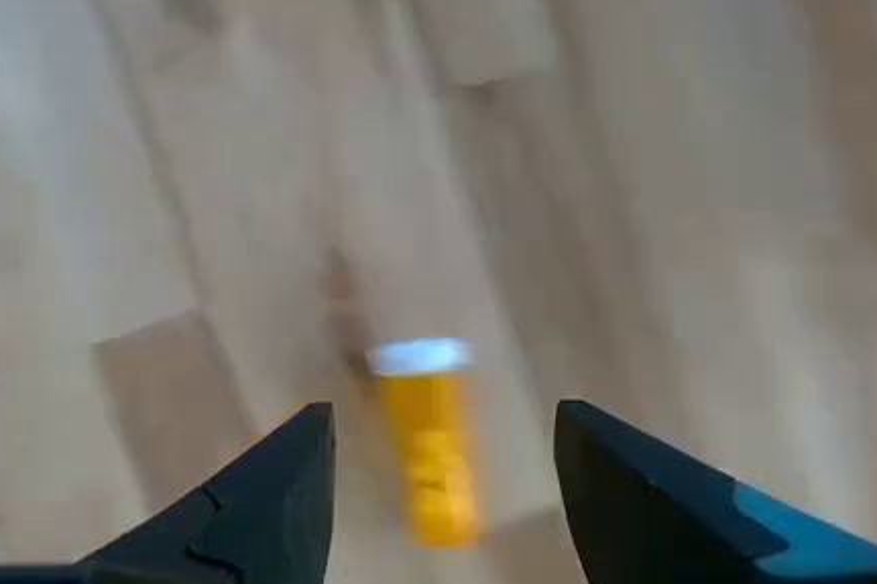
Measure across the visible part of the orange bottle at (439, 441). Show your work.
True size ≈ 2.7 cm
Opposite edges: (392, 445), (471, 440)
Apparent size = √((471 - 392)² + (445 - 440)²) = 79 px
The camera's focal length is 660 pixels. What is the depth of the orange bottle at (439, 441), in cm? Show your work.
Depth = focal length × true size / apparent size = 660 × 2.7 / 79 = 22.6 cm
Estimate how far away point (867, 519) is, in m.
0.238
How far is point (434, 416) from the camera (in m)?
0.211
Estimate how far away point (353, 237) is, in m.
0.218
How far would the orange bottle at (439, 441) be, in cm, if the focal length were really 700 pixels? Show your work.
Depth = focal length × true size / apparent size = 700 × 2.7 / 79 = 23.9 cm
